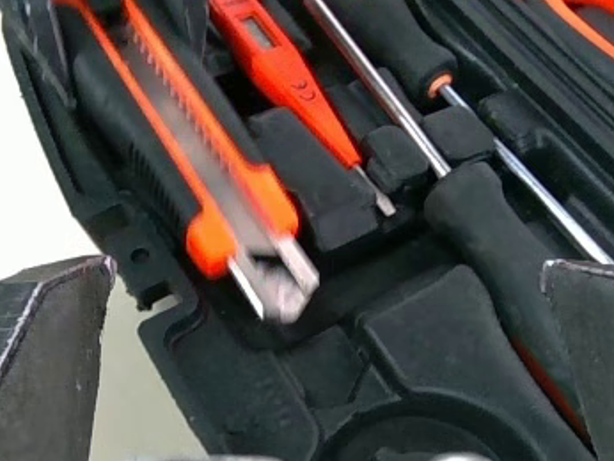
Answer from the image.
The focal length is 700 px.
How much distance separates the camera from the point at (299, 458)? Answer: 6.1 in or so.
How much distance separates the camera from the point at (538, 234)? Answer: 8.2 in or so.
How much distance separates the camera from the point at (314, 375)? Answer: 6.9 in or so.
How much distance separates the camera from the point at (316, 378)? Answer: 6.9 in or so.
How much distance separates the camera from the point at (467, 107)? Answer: 8.8 in or so.
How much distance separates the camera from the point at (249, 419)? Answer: 6.3 in or so.
